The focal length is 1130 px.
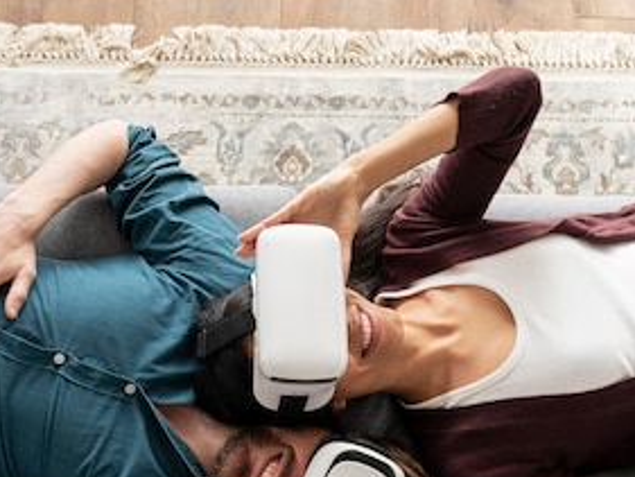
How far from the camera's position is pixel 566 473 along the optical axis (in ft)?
4.45

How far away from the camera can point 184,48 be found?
6.34ft

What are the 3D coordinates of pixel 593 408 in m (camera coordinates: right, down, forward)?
(0.33, 0.20, 1.35)

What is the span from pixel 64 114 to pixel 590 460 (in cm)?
102

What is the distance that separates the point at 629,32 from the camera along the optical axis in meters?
1.99

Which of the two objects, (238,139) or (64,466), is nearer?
(64,466)

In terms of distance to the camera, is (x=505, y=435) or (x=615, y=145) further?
(x=615, y=145)

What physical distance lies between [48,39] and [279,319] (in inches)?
39.2

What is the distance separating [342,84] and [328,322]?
871 millimetres

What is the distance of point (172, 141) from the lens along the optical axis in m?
1.87

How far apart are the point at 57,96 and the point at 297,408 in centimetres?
92

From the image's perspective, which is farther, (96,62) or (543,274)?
(96,62)

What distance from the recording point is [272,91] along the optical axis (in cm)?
192

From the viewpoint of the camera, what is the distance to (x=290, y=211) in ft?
4.36

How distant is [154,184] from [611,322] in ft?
1.92

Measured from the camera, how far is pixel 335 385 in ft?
3.90

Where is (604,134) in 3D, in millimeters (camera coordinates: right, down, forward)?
(472, -171, 1907)

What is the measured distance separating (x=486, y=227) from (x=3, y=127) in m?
0.86

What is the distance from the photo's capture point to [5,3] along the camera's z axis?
6.46 ft

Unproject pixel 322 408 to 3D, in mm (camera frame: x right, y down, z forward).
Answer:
(5, 186, 1239)

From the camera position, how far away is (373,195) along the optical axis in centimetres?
153
